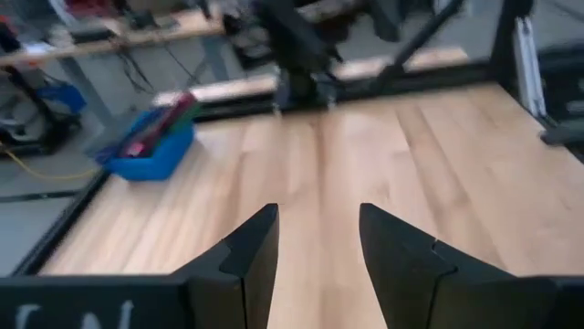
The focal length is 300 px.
With respect to the fingers, the blue basket at pixel (152, 168) is located on the left.
Along the tool axis, the blue basket at pixel (152, 168) sits beyond the tool tip by 14.2 inches.
